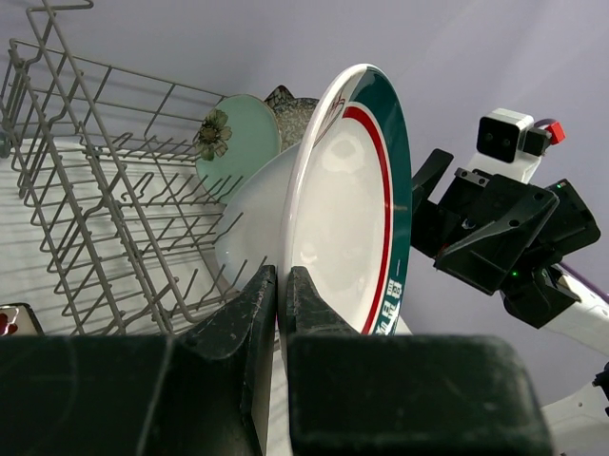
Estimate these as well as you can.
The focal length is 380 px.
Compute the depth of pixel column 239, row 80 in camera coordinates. 69.8 cm
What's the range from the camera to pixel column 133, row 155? 63.7 cm
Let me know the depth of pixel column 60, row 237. 50.6 cm
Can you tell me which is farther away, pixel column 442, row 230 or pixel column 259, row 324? pixel column 442, row 230
